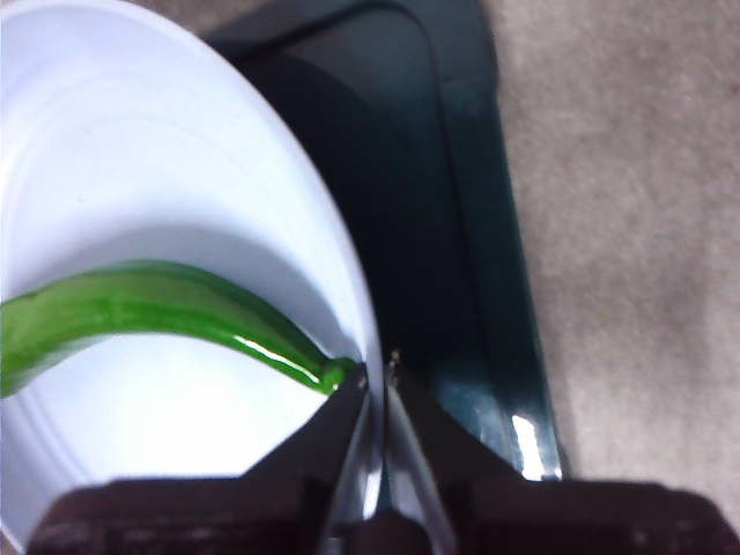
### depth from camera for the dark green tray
128mm.

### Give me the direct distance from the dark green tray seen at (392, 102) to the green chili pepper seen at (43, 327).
121mm.

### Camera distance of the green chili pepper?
156mm.

